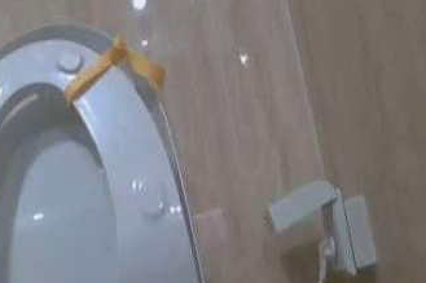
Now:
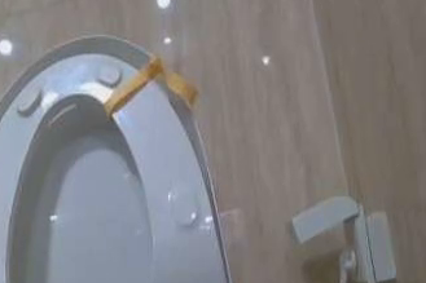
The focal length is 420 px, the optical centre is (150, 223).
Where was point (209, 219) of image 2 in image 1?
[177, 208]
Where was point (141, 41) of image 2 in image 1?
[106, 29]
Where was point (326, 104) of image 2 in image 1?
[301, 89]
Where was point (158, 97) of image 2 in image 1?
[122, 81]
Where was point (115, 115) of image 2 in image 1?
[76, 103]
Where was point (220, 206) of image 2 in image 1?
[193, 199]
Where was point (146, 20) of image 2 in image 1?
[114, 11]
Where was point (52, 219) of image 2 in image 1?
[13, 219]
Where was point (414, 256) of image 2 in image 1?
[395, 238]
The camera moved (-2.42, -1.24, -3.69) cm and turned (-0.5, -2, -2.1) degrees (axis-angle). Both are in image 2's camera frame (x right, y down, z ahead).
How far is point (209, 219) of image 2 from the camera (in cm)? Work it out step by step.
Match in image 1: (177, 208)
Lens distortion: small
Without the rotation = (177, 208) rotated by (0.5, 2, 2.1) degrees = (192, 206)
Shift in x = 192 - 209 = -17 px
Pixels from centre = 192 - 150 = 42 px
Depth = (focal length * move right - pixels from centre * move ahead) / shift = (420 * (-2.42) - 42 * (-3.69)) / (-17) = (-1016.4 - (-154.98)) / (-17) = -861.42 / (-17) = 50.7 cm
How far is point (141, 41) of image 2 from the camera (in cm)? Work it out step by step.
Match in image 1: (106, 29)
Lens distortion: small, but non-square pixels can throw off triangulation
Estimated depth ≈ 92.3 cm
